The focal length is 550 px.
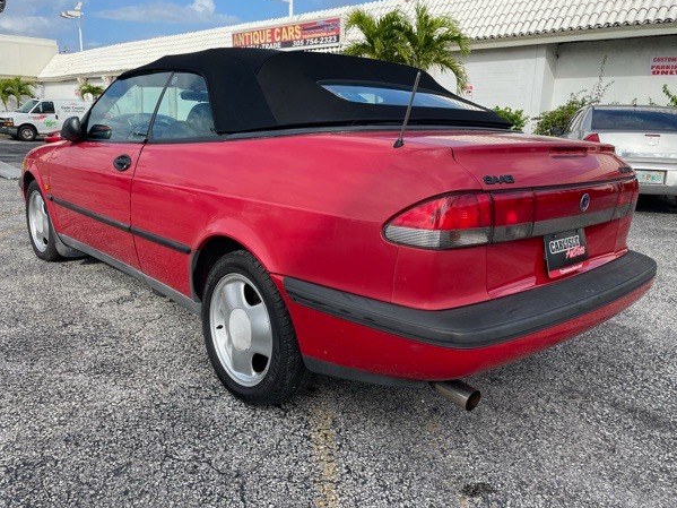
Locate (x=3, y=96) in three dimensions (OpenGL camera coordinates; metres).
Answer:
(-19.57, 9.19, -32.40)

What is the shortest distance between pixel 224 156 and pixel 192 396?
1.08 metres

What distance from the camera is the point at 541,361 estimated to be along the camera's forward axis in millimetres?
2937

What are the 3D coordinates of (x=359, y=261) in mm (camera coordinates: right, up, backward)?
(72, -26, -1838)

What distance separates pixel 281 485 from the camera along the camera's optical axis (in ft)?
6.28

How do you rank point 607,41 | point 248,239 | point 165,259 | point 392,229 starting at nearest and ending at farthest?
point 392,229
point 248,239
point 165,259
point 607,41

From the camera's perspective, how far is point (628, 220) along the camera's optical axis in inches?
101

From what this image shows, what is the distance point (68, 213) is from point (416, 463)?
300 cm

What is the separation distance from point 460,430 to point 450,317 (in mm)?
764

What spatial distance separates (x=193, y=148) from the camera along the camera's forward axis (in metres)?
2.59

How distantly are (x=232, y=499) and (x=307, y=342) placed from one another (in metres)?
0.59

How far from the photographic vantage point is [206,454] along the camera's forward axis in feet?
6.77

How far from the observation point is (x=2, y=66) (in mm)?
38855

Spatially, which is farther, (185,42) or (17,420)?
(185,42)

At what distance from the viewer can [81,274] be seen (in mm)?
4272

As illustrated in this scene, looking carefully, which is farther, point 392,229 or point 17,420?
point 17,420

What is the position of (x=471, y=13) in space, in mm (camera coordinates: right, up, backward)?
(3736, 6742, -15393)

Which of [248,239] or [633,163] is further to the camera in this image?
[633,163]

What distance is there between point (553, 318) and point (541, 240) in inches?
11.5

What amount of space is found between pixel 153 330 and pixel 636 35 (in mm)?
13120

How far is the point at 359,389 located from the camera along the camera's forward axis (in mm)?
2587

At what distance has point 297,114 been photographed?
97.9 inches

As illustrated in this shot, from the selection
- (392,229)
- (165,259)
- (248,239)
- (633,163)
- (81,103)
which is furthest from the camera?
(81,103)
